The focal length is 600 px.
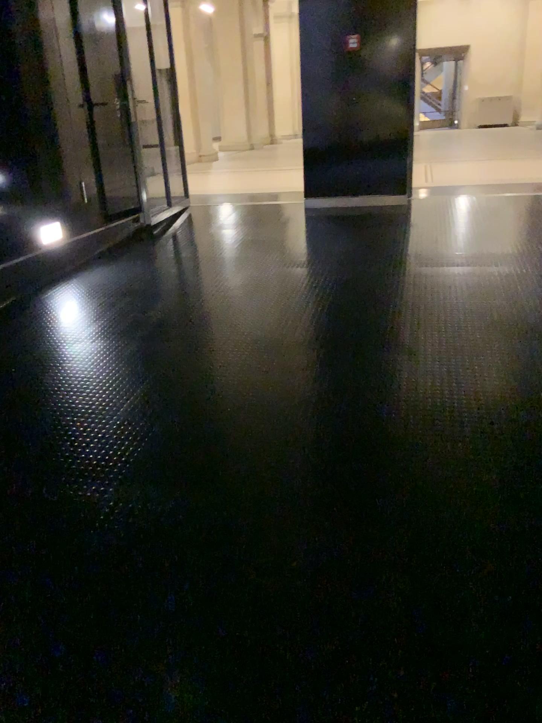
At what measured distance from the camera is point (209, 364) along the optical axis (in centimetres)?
294

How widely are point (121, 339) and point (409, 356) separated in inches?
61.3

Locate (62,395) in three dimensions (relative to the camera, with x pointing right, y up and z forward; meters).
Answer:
(-0.94, -0.19, 2.72)

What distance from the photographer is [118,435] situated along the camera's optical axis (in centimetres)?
241

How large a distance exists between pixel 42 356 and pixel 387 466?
1.93m

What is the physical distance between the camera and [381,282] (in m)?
3.84

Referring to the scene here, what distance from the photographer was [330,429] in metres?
2.33

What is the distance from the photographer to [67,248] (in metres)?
4.56

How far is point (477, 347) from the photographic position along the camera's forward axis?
2.93m

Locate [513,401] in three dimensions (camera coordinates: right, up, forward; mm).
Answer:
(994, -193, 2447)

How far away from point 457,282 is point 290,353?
1.40 m

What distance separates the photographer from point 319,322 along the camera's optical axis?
3.32 meters

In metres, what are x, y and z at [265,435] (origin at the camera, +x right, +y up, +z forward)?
(-0.02, -0.32, 2.33)

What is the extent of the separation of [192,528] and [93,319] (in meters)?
2.06

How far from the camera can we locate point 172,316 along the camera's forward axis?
3598 millimetres

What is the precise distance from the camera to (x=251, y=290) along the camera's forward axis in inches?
153
